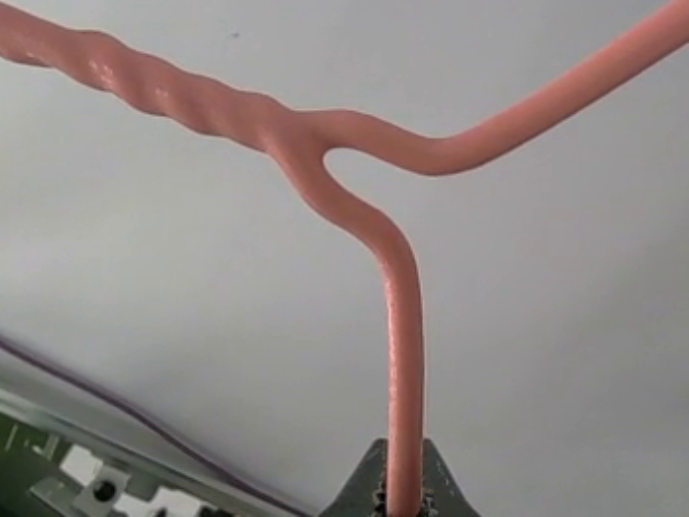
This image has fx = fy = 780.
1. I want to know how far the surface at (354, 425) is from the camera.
Seen from the camera, the surface at (354, 425) lies at a depth of 31.0in.
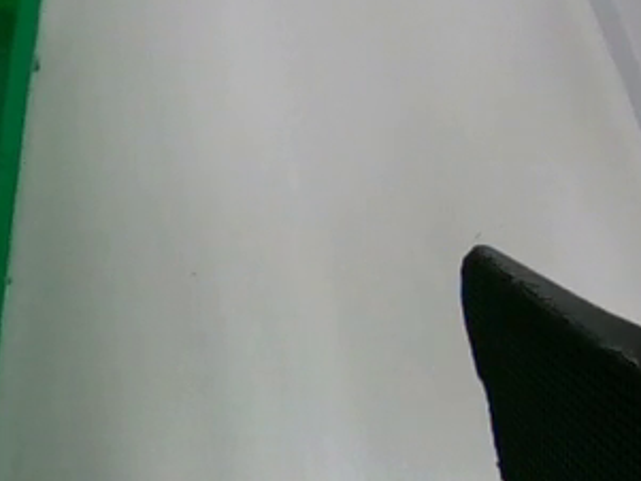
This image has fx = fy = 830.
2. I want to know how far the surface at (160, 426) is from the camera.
Seen from the camera, the surface at (160, 426) lies at a depth of 16.1in.
